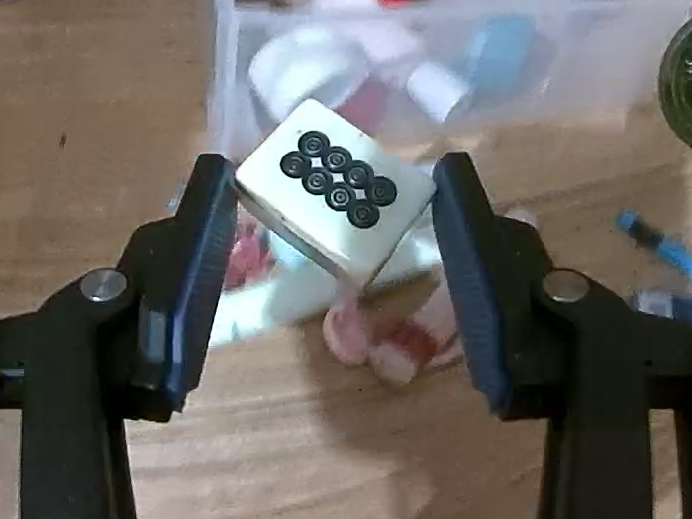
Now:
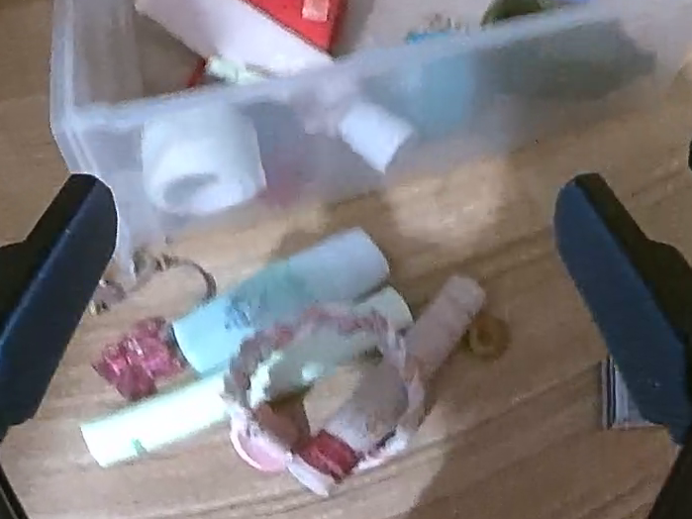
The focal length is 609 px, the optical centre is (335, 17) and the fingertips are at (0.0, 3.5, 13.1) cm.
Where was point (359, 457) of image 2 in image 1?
[434, 351]
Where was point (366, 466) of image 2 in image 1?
[438, 362]
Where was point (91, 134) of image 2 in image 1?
[247, 30]
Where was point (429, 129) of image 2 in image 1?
[483, 92]
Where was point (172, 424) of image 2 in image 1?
[261, 315]
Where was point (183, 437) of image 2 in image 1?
[270, 329]
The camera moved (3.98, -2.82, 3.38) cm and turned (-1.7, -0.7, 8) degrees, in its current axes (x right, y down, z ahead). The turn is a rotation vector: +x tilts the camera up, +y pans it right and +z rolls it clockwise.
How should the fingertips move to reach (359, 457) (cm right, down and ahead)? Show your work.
Match in image 1: (434, 351)
Lens distortion: too large to triangulate
Estimated depth ≈ 13.4 cm
Right of the camera ≈ 0.7 cm
Down from the camera ≈ 11.9 cm
From the fingertips = (right, down, depth) - fingertips = (0.7, 11.9, 13.4) - (0.0, 3.5, 13.1) = (0.7, 8.4, 0.3) cm
Between the fingers? no
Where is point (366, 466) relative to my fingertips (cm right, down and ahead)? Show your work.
Match in image 1: (438, 362)
Lens distortion: too large to triangulate
Estimated depth ≈ 13.7 cm
Right of the camera ≈ 0.9 cm
Down from the camera ≈ 12.6 cm
From the fingertips = (right, down, depth) - fingertips = (0.9, 12.6, 13.7) - (0.0, 3.5, 13.1) = (0.9, 9.1, 0.6) cm
Between the fingers? no
